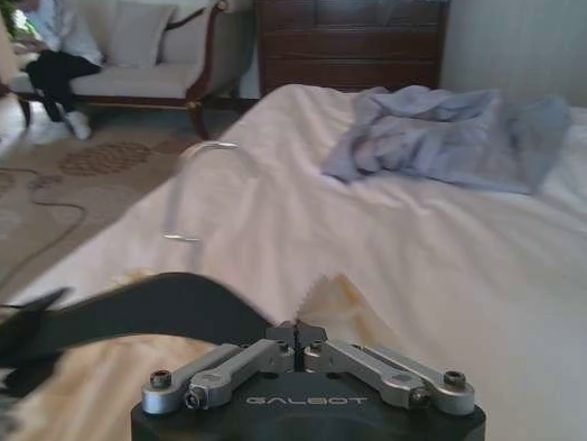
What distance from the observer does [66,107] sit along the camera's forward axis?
302.6cm

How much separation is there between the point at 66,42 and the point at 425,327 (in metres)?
3.260

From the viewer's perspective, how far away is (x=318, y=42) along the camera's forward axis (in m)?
2.753

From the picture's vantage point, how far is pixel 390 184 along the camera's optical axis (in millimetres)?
832

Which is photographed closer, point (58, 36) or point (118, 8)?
point (58, 36)

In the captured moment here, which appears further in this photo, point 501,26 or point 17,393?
point 501,26

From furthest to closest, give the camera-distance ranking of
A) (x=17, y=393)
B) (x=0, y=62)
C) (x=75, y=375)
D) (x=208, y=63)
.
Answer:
(x=0, y=62), (x=208, y=63), (x=75, y=375), (x=17, y=393)

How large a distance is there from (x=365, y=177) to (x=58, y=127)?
320.3cm

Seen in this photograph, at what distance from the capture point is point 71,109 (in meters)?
3.061

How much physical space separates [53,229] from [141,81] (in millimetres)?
1346

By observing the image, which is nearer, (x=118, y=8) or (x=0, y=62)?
(x=118, y=8)

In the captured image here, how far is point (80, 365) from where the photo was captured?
433 mm

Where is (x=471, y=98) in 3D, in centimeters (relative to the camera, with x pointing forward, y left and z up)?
(97.1, -38.2, 26.3)

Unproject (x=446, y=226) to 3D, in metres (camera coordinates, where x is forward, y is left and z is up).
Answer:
(0.696, -0.238, -0.009)

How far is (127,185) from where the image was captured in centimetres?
235.6

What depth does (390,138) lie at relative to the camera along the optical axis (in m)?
0.848

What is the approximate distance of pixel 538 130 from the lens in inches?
40.36

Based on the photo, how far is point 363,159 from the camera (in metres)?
0.843

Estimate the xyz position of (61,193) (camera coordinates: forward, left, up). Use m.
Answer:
(2.303, 1.255, 0.146)

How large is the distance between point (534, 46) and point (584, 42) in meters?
0.265

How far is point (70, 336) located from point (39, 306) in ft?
0.095

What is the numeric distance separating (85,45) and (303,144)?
2714 mm

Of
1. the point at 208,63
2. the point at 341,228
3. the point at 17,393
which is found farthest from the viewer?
the point at 208,63
